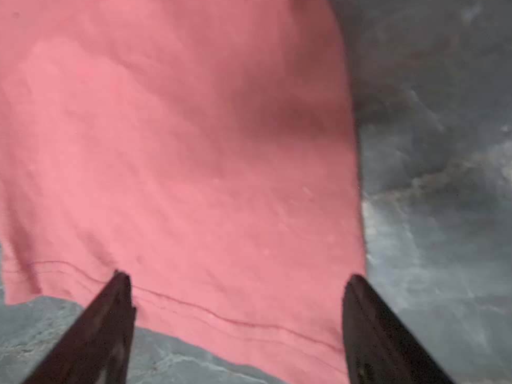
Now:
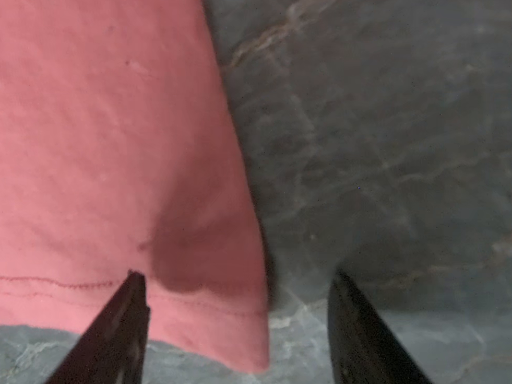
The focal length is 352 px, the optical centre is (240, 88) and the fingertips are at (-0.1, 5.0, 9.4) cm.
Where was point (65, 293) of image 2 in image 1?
[217, 323]
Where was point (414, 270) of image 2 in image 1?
[486, 379]
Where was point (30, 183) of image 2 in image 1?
[216, 242]
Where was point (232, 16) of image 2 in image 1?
[374, 175]
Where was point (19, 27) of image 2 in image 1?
[239, 151]
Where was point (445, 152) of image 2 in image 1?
out of view
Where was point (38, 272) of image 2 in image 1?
[201, 303]
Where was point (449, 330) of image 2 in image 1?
out of view
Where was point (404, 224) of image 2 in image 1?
[481, 341]
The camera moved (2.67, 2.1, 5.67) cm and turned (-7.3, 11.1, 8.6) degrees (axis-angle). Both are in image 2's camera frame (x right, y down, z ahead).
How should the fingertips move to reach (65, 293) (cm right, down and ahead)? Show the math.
Same point in image 1: (217, 323)
Lens distortion: small
With the camera's turn undone = (217, 323) rotated by (7.3, -11.1, -8.6) degrees = (182, 273)
Parallax in x = 182 - 65 = 117 px
Pixels from centre = 182 - 240 = -58 px
Depth = (focal length × move right - pixels from centre × move ahead) / parallax = (352 × 2.67 - (-58) × 5.67) / 117 = (939.84 - (-328.86)) / 117 = 1268.7 / 117 = 10.8 cm
Right of the camera ≈ -5.4 cm
Down from the camera ≈ 5.8 cm
From the fingertips = (right, down, depth) - fingertips = (-5.4, 5.8, 10.8) - (-0.1, 5.0, 9.4) = (-5.3, 0.8, 1.4) cm
Between the fingers? no
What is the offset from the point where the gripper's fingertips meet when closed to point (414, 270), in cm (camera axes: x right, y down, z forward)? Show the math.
Same point in image 1: (486, 379)
Lens distortion: small, but non-square pixels can throw off triangulation
Estimated depth ≈ 8.9 cm
Right of the camera ≈ 4.4 cm
Down from the camera ≈ 4.3 cm
From the fingertips = (right, down, depth) - fingertips = (4.4, 4.3, 8.9) - (-0.1, 5.0, 9.4) = (4.5, -0.7, -0.5) cm
Between the fingers? maybe
